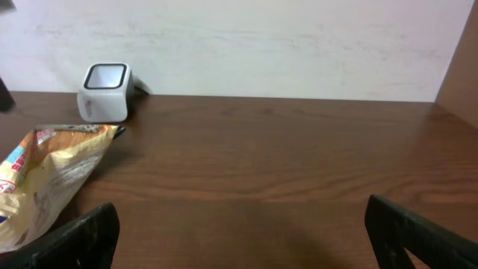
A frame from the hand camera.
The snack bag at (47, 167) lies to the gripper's left.
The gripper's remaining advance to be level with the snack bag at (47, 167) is 0.152 m.
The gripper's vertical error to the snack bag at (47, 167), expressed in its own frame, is 0.073 m down.
